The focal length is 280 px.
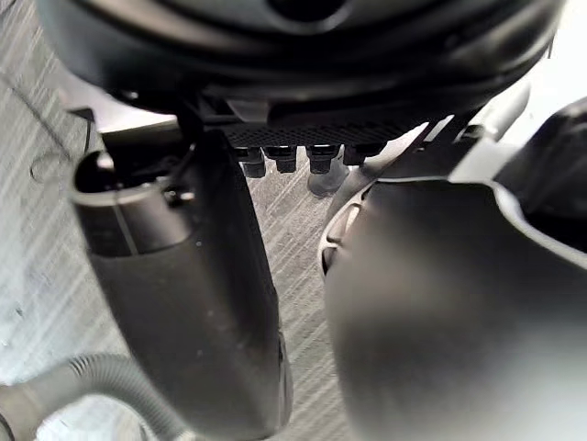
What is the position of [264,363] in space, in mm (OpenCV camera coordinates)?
(-9, 37, 74)

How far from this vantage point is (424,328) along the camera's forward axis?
2.80 inches

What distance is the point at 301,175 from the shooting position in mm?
607

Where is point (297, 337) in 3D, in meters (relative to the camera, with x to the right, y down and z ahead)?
(-0.001, 0.270, 0.663)

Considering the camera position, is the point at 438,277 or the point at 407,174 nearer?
the point at 438,277

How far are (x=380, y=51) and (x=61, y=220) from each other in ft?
3.05

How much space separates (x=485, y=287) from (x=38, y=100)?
0.94 metres

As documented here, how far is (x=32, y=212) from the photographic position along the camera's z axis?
0.73 meters

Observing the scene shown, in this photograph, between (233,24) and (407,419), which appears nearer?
(233,24)

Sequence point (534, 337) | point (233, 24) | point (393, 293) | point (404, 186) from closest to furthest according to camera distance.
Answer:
1. point (233, 24)
2. point (534, 337)
3. point (393, 293)
4. point (404, 186)

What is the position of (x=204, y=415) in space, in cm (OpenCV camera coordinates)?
(-2.4, 4.9, 7.1)

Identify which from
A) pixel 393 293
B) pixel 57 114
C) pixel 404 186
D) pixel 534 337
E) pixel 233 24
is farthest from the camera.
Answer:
pixel 57 114

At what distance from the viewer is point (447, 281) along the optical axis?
0.07 m

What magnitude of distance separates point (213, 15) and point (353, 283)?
87 mm

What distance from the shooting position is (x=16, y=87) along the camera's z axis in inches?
25.83

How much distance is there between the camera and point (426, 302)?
74 mm

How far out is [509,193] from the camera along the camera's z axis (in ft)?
0.27

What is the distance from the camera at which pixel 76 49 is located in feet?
0.14

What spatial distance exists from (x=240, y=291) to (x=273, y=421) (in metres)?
0.05

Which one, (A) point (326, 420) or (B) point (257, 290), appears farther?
(A) point (326, 420)

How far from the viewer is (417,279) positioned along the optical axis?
7.9 centimetres

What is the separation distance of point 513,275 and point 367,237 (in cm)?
4.7

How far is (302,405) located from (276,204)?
0.50 m
